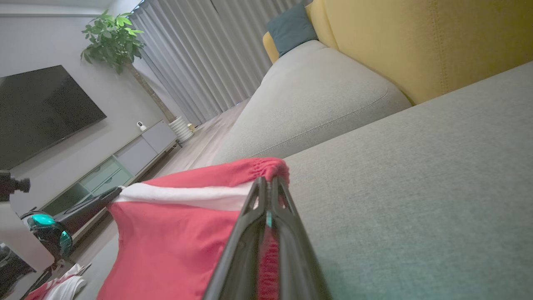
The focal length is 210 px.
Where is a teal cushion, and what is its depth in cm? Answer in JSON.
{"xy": [291, 28], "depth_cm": 222.0}
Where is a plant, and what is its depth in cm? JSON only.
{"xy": [112, 37], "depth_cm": 264.3}
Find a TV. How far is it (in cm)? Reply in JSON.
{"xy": [42, 112], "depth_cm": 191.1}
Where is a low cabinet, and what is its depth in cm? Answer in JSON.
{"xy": [125, 162], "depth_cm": 222.5}
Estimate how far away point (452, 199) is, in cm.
13.8
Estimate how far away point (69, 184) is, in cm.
175.2
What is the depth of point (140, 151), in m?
2.451
